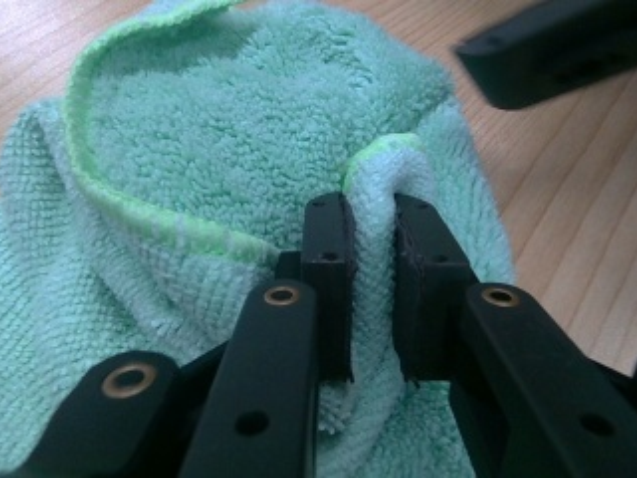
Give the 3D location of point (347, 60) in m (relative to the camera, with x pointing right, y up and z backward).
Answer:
(0.008, 0.046, -0.112)

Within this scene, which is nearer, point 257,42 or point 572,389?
point 572,389

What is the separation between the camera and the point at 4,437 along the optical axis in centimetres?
8.8

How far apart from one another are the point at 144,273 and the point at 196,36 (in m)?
0.061

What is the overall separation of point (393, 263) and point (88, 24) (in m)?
0.144

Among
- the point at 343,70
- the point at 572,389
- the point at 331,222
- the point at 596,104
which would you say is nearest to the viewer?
the point at 572,389

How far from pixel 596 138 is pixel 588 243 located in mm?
42

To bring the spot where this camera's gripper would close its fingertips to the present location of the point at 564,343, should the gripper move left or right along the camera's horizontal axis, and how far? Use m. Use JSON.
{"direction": "right", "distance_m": 0.019}

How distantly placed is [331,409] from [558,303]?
0.074 metres

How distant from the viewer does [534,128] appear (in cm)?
14.3

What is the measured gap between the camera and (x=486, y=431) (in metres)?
0.063

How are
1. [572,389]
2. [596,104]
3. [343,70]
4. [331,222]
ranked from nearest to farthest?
[572,389] < [331,222] < [343,70] < [596,104]

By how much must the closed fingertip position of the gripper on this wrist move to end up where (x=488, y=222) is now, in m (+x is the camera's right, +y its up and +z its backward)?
(0.030, 0.007, -0.002)

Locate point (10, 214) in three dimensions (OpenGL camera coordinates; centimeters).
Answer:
(-7.2, 0.6, -10.4)

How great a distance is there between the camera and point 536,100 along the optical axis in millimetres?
110

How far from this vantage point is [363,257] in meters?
0.088

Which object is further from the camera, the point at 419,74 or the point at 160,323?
the point at 419,74

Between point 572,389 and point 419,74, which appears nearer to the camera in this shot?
point 572,389

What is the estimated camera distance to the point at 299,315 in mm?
66

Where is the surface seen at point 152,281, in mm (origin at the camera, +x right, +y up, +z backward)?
(-34, -9, -91)

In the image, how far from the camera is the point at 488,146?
0.455 feet

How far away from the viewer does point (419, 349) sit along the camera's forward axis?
77mm

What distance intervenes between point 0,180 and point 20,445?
0.194 ft

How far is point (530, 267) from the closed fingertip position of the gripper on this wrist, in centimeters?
4.7

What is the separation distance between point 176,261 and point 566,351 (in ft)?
0.223

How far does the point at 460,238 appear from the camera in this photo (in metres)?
0.108

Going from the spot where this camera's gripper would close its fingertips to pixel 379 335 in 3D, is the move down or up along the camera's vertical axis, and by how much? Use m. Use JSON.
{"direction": "down", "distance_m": 0.018}
